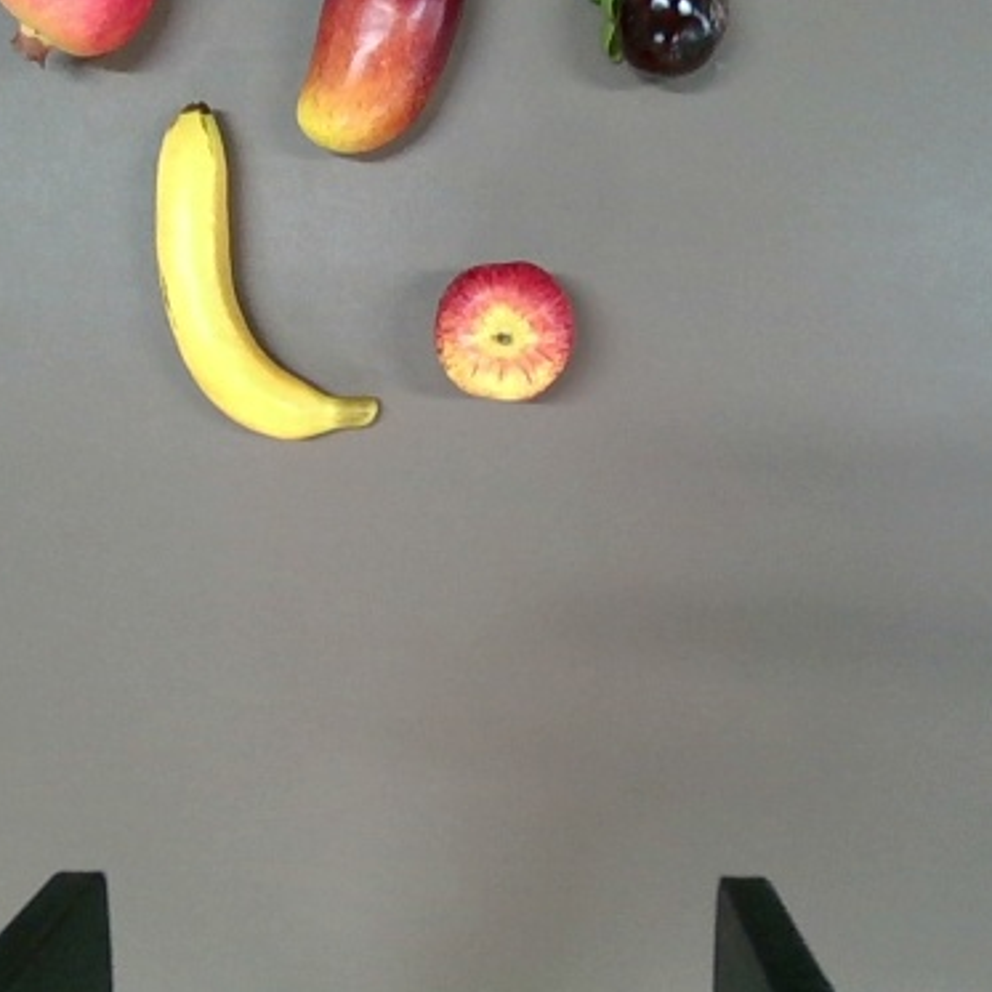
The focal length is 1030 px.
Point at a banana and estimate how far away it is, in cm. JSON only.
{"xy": [259, 394], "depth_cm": 56.8}
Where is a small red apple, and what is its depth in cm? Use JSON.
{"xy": [506, 315], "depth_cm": 52.5}
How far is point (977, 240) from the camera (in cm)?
56.8
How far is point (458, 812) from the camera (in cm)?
65.7
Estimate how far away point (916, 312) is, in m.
0.578
